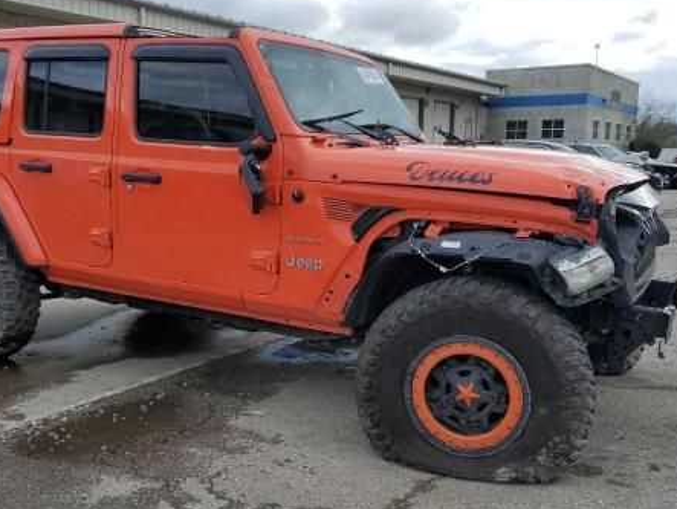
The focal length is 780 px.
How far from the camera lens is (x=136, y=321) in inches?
260

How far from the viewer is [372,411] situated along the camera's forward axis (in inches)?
144

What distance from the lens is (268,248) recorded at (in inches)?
157

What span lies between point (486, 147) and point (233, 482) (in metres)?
2.32

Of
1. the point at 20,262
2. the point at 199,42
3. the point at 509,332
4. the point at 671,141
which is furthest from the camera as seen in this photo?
the point at 671,141

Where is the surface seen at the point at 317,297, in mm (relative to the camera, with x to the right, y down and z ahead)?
(-109, 216, 3902)

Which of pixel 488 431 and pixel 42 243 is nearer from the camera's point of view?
pixel 488 431

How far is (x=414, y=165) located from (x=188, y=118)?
4.45 feet

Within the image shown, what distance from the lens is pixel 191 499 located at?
129 inches

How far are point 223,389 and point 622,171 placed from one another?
104 inches

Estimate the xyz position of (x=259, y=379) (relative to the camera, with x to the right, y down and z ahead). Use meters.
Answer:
(-0.53, 0.83, 5.10)

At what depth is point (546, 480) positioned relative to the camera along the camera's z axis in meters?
3.44

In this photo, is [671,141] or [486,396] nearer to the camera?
[486,396]

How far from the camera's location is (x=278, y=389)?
16.2ft

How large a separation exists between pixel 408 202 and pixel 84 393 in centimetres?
240

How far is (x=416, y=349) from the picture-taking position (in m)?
3.55

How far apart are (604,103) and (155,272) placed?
54.1 meters

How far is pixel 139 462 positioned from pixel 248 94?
1.93m

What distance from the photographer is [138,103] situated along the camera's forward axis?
174 inches

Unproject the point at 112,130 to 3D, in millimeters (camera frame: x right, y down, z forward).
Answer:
(-1309, -717, 4463)

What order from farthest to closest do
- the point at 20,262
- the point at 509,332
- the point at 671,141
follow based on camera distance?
the point at 671,141, the point at 20,262, the point at 509,332

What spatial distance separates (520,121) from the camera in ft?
164

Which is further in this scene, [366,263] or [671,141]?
[671,141]
